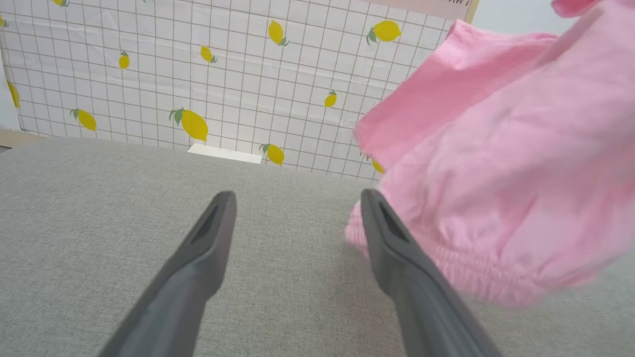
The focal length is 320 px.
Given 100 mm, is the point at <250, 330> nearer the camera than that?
No.
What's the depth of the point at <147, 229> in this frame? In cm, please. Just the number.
27.4
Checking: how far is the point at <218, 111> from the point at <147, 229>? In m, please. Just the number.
0.684
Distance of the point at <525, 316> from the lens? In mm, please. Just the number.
288
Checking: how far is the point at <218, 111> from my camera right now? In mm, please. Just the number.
897
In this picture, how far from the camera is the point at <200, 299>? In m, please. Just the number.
0.074
